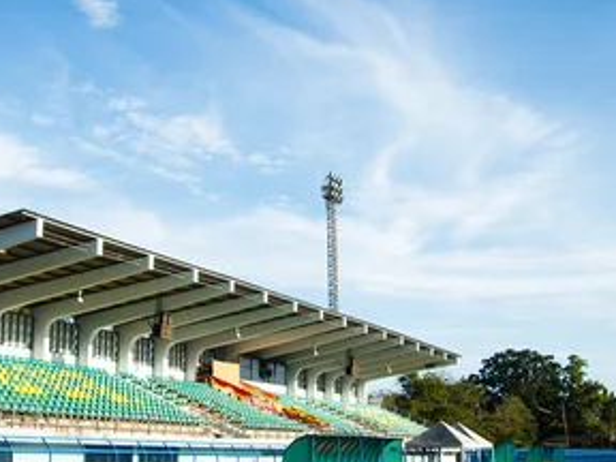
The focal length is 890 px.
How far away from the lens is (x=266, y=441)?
43.9 meters

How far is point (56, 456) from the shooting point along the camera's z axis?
93.6 feet

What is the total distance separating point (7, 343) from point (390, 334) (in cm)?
3222

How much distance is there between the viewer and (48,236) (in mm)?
32762

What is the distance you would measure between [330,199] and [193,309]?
3117 cm

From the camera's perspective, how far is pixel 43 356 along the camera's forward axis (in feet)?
134

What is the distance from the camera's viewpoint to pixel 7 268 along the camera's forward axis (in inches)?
1326

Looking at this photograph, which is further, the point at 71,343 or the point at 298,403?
the point at 298,403

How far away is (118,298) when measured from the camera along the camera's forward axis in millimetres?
39683

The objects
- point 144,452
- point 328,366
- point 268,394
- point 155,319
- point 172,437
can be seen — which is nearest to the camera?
point 144,452

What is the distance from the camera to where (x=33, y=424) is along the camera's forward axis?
30.3m

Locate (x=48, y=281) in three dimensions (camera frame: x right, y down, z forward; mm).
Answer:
(-11403, 2237, 38011)

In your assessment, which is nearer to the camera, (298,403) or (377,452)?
(377,452)

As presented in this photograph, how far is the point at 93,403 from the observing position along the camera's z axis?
35.0 m

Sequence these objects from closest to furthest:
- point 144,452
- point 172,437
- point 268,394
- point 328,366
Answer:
point 144,452, point 172,437, point 268,394, point 328,366

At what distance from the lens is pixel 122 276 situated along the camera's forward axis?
37.3 meters

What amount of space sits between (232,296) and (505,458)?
24.3 metres

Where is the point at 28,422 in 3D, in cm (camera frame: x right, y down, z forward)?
(-971, 669, 3016)

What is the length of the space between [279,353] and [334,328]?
5625 millimetres

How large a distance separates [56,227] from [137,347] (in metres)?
17.8

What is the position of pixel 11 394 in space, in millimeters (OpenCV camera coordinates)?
(-10763, 5983, 31424)

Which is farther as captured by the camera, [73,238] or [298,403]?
[298,403]

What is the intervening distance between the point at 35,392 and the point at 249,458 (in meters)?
11.0
